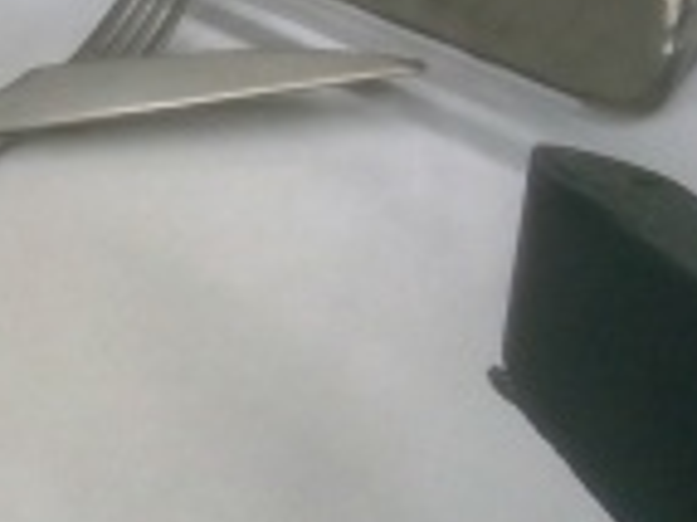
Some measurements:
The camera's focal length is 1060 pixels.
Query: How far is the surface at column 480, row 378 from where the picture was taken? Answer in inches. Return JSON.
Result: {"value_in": 8.5}
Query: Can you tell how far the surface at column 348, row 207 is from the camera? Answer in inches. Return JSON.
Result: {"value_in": 9.5}
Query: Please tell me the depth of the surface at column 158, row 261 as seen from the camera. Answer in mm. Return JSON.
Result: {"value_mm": 232}
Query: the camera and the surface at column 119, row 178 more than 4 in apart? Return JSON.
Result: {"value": true}
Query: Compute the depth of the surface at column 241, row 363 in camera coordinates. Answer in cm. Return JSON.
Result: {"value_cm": 21.6}
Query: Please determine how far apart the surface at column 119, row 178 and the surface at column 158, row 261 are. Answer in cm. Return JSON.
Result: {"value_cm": 2.7}
